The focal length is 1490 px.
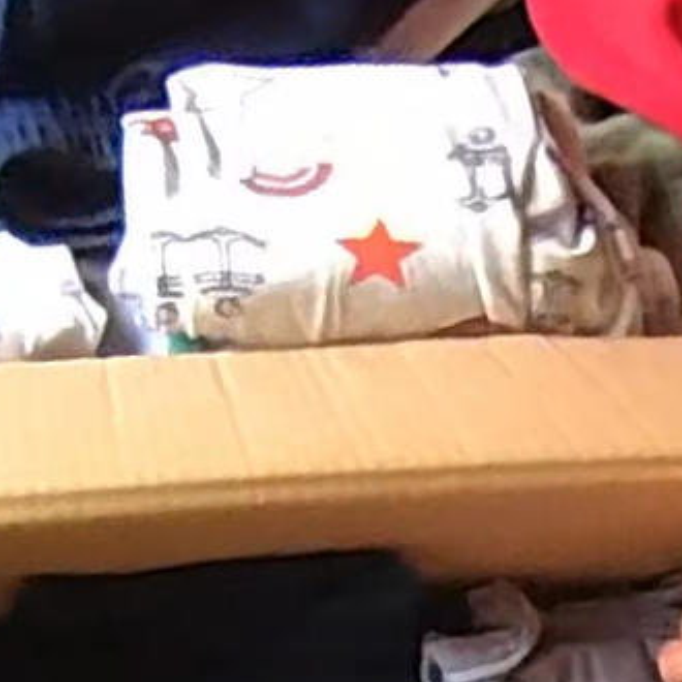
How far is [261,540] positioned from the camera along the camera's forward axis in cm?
55.2

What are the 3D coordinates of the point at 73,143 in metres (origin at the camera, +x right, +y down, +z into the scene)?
(-0.122, -0.090, 0.686)

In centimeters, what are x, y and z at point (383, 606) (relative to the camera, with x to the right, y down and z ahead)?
(1.8, 11.0, 62.0)

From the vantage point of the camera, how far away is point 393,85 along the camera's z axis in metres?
0.674

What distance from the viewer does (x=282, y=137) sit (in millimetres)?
656

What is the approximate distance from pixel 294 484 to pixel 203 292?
0.127 meters

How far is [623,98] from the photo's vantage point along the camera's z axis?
0.730m

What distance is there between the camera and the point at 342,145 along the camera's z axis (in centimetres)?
65.6

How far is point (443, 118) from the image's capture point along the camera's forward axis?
0.664 meters

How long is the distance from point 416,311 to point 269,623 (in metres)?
0.146

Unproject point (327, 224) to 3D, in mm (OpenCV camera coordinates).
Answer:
(-6, -48, 640)

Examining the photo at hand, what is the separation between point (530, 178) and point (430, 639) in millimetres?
199

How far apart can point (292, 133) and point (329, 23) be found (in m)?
0.137

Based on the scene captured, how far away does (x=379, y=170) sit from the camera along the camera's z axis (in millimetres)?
651

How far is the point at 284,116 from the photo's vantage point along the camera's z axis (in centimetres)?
66.1

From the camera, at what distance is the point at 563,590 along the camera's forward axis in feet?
2.109
